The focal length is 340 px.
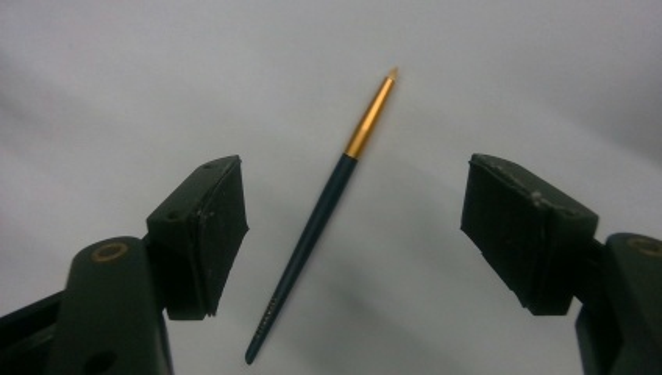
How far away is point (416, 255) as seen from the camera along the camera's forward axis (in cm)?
14.4

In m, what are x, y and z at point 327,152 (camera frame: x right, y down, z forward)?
(-0.001, -0.015, 0.148)

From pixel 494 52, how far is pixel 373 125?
0.054 metres

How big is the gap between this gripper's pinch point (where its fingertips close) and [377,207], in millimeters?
35

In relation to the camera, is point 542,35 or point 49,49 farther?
point 49,49

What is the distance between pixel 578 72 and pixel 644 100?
0.024 meters

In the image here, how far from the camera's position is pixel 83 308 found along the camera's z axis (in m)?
0.053

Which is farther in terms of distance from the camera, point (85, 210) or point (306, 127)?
point (85, 210)

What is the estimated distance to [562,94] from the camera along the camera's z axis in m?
0.128

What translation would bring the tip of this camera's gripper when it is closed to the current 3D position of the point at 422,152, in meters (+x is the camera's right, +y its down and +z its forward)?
(0.029, -0.021, 0.028)

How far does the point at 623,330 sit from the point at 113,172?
0.198m

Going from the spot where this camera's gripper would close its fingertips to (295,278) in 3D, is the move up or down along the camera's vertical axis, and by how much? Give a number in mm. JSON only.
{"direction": "down", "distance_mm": 35}

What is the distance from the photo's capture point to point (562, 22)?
0.416 feet

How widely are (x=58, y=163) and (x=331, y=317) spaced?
0.531ft

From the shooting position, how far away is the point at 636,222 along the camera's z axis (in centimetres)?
12.7

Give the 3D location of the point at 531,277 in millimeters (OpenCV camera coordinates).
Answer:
(44, 20, 74)

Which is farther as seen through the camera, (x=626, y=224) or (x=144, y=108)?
(x=144, y=108)

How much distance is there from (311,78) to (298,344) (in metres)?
0.121

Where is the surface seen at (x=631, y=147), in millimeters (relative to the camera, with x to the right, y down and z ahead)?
(112, -15, 125)

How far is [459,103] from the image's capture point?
0.446 feet

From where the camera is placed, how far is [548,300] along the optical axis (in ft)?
0.237

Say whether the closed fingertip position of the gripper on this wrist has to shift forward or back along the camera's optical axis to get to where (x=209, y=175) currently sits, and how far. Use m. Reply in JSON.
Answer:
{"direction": "back", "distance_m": 0.025}

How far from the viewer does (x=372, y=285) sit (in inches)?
5.85

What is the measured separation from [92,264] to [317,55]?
0.380ft

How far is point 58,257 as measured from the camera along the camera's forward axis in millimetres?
181
